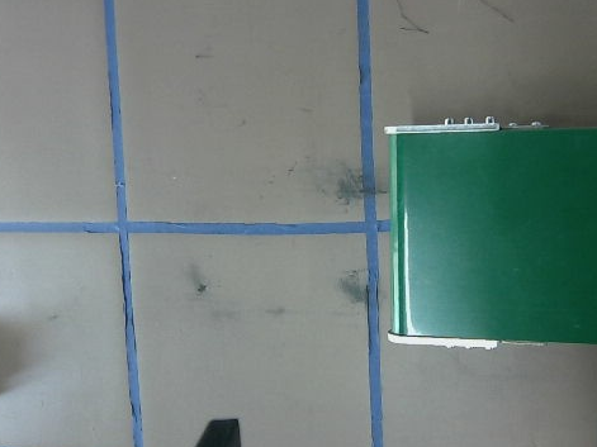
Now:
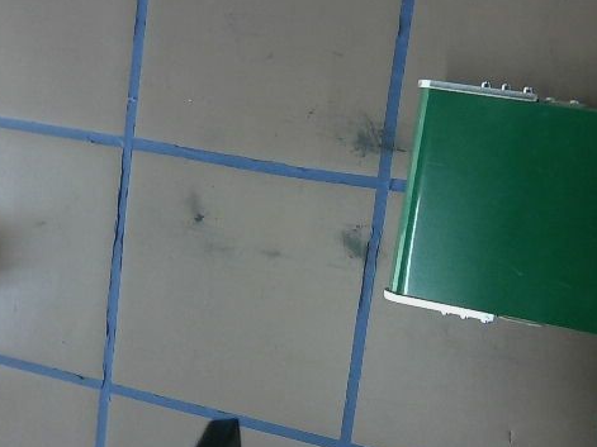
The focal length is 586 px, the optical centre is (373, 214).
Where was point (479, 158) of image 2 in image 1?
[455, 193]
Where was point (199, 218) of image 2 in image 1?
[202, 288]
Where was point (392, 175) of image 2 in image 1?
[378, 217]
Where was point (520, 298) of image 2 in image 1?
[519, 320]
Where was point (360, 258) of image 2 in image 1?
[362, 302]
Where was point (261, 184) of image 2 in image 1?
[255, 246]
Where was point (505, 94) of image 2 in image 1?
[468, 128]
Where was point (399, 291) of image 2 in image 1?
[402, 332]
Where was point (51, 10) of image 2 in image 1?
[30, 114]
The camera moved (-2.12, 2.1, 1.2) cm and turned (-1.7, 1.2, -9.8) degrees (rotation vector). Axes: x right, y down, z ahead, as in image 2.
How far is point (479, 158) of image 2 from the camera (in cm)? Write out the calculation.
In image 1: (455, 193)
Lens distortion: small
Corrected for the turn = (455, 193) rotated by (1.7, -1.2, 9.8) degrees = (447, 189)
Disparity in x = 447 - 479 = -32 px
Pixels from centre = 447 - 373 = 74 px
Depth = (focal length · move right - pixels from centre · move ahead) / disparity = (586 · (-2.12) - 74 · 1.2) / (-32) = (-1242.32 - 88.8) / (-32) = -1331.12 / (-32) = 41.6 cm
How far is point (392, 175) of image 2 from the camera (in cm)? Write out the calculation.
In image 1: (378, 217)
Lens distortion: small
Corrected for the turn = (378, 217) rotated by (1.7, -1.2, 9.8) degrees = (367, 199)
Disparity in x = 367 - 392 = -25 px
Pixels from centre = 367 - 373 = -6 px
Depth = (focal length · move right - pixels from centre · move ahead) / disparity = (586 · (-2.12) - (-6) · 1.2) / (-25) = (-1242.32 - (-7.2)) / (-25) = -1235.12 / (-25) = 49.4 cm
